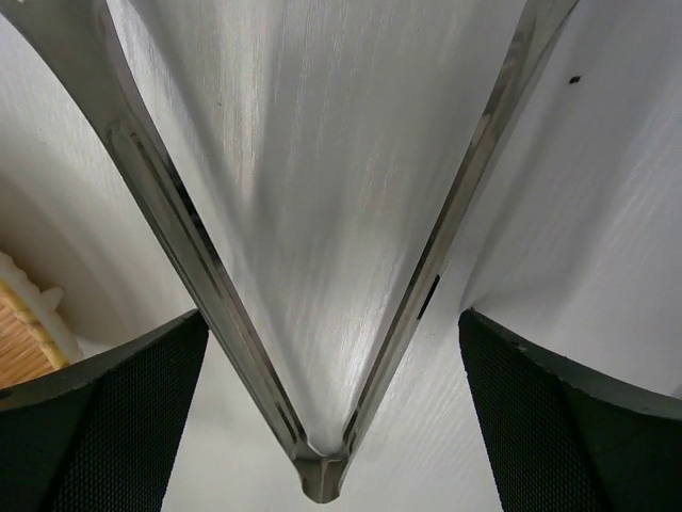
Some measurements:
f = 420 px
Question: Depth-wise, which is further back, point (x=69, y=141) or point (x=160, y=249)? Use a full sentence.
Answer: As for point (x=69, y=141) and point (x=160, y=249), the farther away is point (x=160, y=249).

Question: Is point (x=457, y=177) farther from the camera than point (x=343, y=433), or is it the other way around? Use a full sentence.
Answer: From the camera's viewpoint, the farther of point (x=457, y=177) and point (x=343, y=433) is point (x=343, y=433).

Question: Tell me the depth offset from point (x=427, y=27) to point (x=599, y=280). Use cm. Use a full sentence.
Answer: Measured from the camera, point (x=599, y=280) sits behind point (x=427, y=27) by 3.2 centimetres.

Question: what depth is point (x=206, y=337) at
Use cm. Use a full sentence.
Answer: Looking through the camera, point (x=206, y=337) is about 15.1 centimetres away.

Question: Estimate how far point (x=69, y=141) lies from point (x=599, y=280) in the physical scene. Use cm. Use a full sentence.
Answer: The actual distance between point (x=599, y=280) and point (x=69, y=141) is close to 17.8 centimetres.

